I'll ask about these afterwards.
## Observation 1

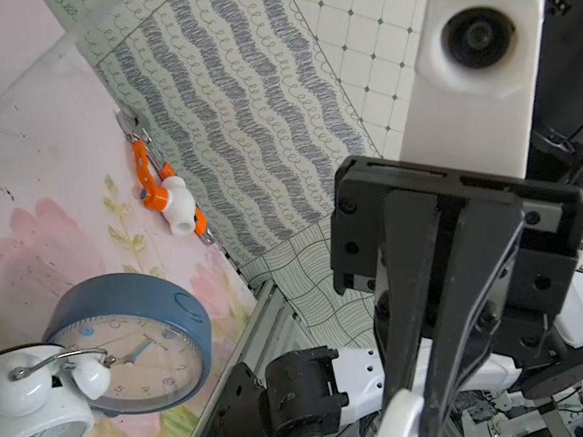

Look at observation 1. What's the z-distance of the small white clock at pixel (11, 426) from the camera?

27.6 cm.

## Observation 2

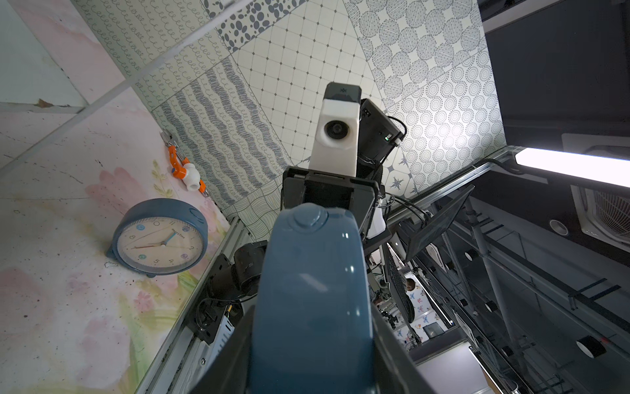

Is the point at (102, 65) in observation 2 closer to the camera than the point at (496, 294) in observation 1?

No.

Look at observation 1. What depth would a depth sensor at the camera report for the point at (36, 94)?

56.3 cm.

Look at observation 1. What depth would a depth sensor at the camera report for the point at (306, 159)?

72.9 cm.

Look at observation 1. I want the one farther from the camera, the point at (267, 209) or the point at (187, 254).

The point at (267, 209).

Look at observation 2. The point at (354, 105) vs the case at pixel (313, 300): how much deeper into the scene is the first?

10.0 cm.

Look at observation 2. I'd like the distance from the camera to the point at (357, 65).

65.7 cm.

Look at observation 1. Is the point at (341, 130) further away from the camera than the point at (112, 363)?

Yes.

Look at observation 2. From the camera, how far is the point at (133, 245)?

33.1 cm.

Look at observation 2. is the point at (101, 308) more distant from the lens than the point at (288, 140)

No.

